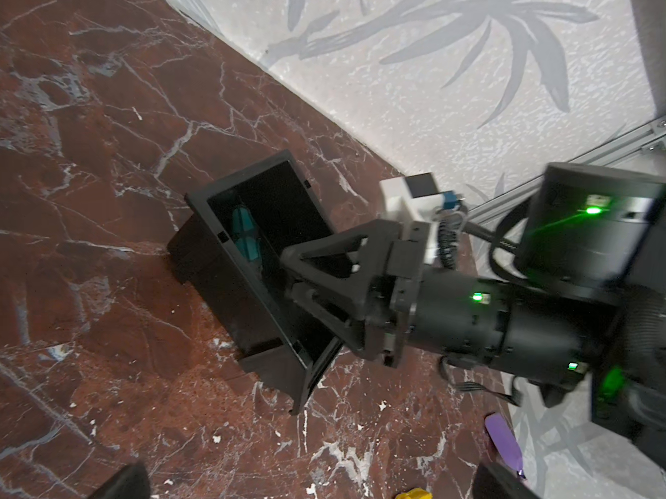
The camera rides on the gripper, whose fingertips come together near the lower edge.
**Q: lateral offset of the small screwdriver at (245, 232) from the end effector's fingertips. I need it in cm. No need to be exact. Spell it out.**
six centimetres to the left

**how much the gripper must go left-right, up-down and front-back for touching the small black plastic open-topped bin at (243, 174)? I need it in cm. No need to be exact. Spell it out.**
five centimetres to the left, then five centimetres up, then twenty-two centimetres forward

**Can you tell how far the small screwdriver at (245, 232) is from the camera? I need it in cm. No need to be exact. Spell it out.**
thirty-two centimetres

